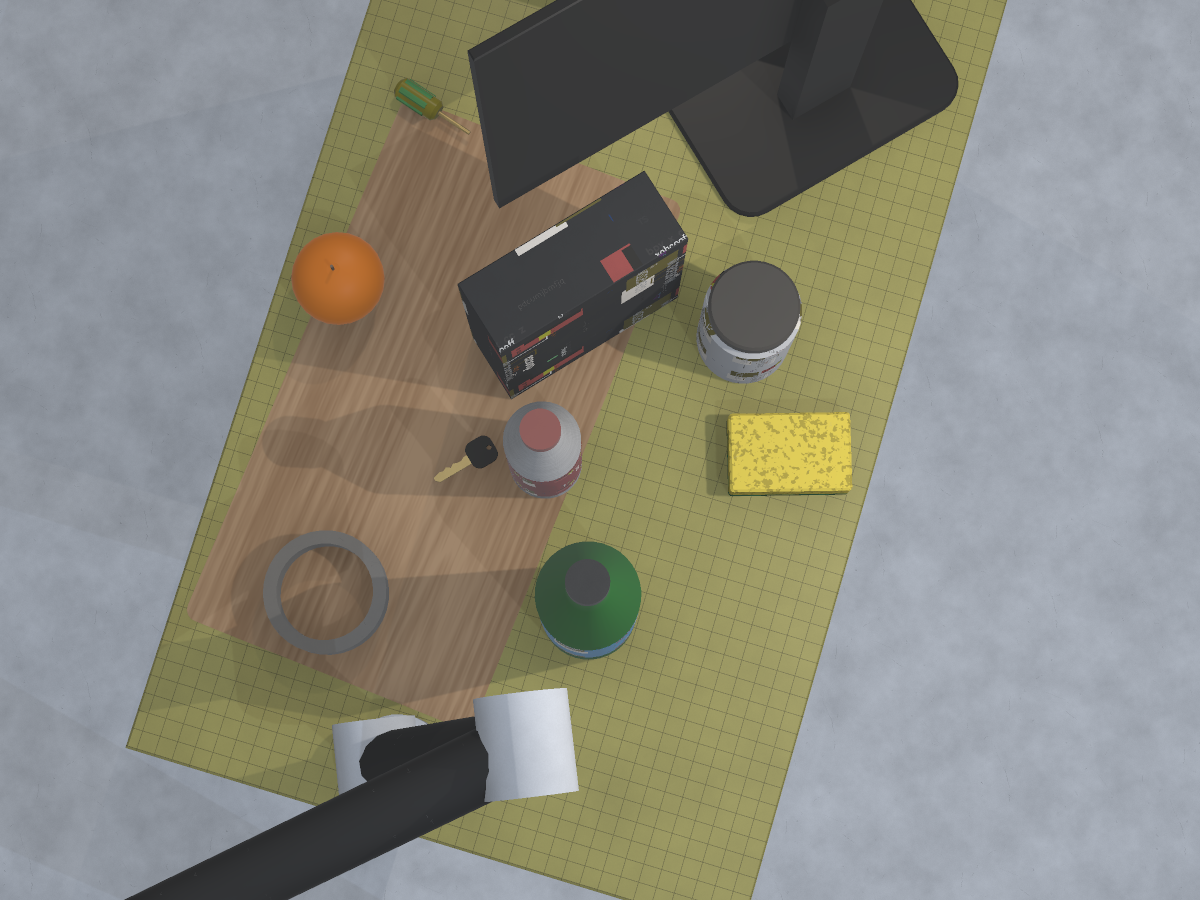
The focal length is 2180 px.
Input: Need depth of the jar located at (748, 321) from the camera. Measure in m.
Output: Estimated at 1.63 m.
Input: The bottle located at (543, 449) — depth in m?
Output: The depth is 1.57 m.
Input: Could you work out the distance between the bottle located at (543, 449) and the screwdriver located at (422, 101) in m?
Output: Straight line: 0.36 m.
